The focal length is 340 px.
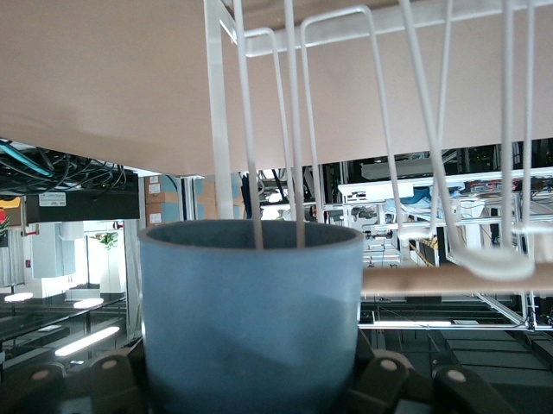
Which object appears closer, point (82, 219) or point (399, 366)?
point (399, 366)

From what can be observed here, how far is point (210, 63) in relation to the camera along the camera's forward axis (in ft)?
0.607

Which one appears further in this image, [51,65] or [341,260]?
[51,65]

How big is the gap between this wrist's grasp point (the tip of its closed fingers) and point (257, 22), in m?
0.203

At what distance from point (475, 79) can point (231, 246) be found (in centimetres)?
35.7

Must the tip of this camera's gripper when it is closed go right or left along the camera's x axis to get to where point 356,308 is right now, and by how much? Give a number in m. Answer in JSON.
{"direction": "right", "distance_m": 0.034}

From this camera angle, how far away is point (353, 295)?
0.324 ft

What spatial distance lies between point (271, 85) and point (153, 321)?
299mm

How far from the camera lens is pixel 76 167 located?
625 mm

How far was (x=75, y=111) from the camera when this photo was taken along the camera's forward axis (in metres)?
0.381

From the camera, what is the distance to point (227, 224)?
14.6 centimetres

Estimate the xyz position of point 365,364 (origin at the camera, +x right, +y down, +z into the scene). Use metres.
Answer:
(0.030, 0.054, 0.117)

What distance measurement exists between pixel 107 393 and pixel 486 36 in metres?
0.343

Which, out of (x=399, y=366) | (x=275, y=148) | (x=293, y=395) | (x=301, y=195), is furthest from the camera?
(x=275, y=148)

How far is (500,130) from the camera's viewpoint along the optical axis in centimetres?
61.4

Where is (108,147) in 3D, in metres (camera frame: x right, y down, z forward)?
(-0.283, -0.106, 0.552)

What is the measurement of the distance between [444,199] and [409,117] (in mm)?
358

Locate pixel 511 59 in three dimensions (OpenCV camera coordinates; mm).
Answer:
(180, -118, 258)

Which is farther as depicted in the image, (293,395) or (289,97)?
(289,97)

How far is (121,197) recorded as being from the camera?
32.64 inches

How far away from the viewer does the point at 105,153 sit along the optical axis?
601mm

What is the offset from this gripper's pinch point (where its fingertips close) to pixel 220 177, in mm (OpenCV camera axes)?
(-21, -81, 18)

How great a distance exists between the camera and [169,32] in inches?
9.37

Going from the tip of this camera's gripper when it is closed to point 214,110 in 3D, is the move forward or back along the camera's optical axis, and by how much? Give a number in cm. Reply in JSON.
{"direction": "forward", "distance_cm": 2.5}

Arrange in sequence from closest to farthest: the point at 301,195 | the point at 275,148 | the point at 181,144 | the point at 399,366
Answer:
1. the point at 399,366
2. the point at 301,195
3. the point at 181,144
4. the point at 275,148

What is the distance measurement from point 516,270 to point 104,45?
0.298m

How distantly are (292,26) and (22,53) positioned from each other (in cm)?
21.5
